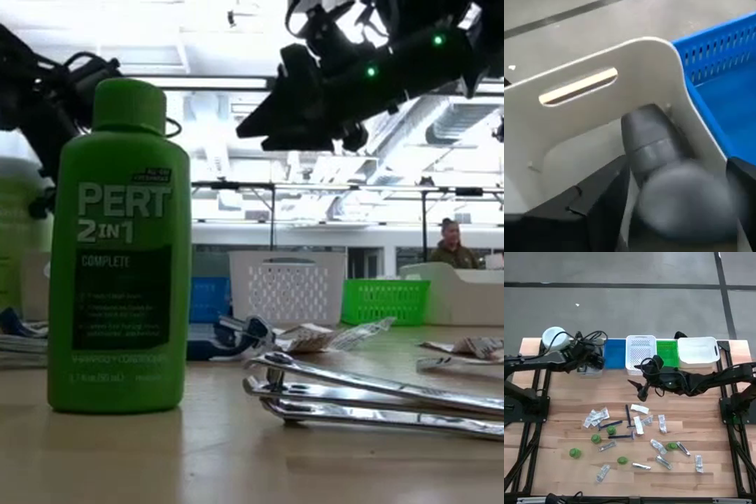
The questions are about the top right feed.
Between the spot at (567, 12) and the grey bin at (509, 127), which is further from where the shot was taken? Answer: The spot at (567, 12).
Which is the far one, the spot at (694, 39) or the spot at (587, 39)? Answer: The spot at (587, 39).
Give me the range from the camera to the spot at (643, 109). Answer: Around 7.0 inches.
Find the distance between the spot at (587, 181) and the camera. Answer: Around 3.2 inches.
